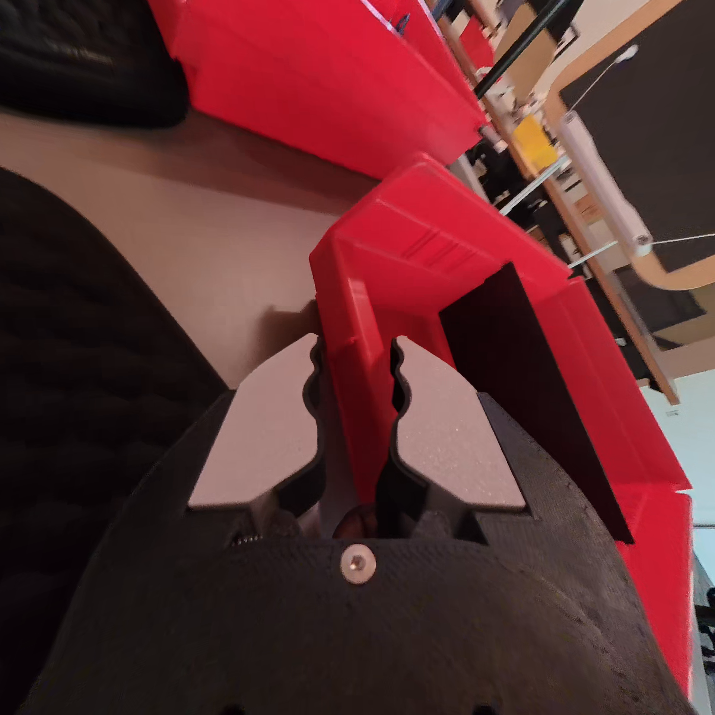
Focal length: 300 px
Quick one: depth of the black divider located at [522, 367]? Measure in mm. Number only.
217
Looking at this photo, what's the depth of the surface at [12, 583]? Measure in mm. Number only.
73
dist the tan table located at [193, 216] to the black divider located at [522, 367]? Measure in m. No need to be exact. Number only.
0.23
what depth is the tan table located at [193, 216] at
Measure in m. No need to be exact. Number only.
0.17
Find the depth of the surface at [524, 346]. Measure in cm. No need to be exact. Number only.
22
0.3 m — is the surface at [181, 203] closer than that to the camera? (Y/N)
Y
